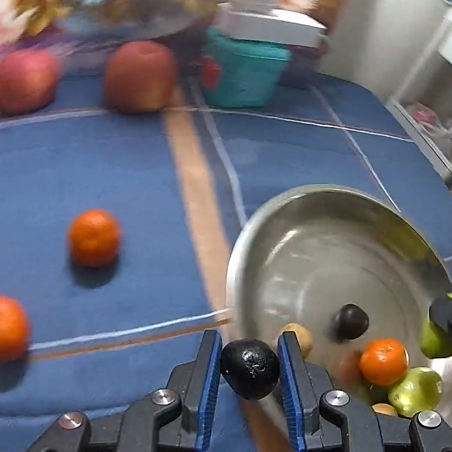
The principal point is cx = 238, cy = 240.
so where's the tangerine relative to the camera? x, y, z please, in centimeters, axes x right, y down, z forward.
(9.7, 7.3, 19.1)
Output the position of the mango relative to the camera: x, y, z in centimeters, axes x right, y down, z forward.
(11.7, 5.1, 15.5)
